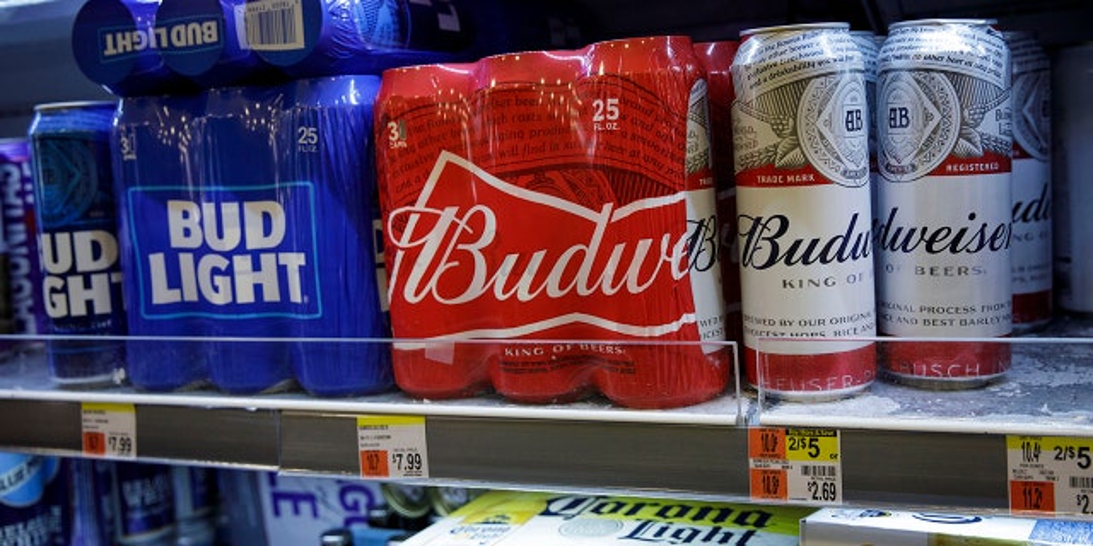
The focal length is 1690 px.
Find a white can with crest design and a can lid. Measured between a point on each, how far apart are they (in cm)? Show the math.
White can with crest design: pixel (805, 210), depth ≈ 87.3 cm
Can lid: pixel (796, 28), depth ≈ 85.8 cm
Offset across the image ≈ 9.3 cm
Depth offset = 87.3 - 85.8 = 1.5 cm
Distance = √(offset across the image² + depth offset²) = √(9.3² + 1.5²) = 9.4 cm
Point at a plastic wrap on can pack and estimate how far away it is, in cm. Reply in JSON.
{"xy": [255, 236], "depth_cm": 101.6}
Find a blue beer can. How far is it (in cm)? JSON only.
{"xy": [335, 236], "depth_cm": 98.6}
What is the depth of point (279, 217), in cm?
100.6
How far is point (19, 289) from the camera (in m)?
1.230
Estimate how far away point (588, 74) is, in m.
0.899
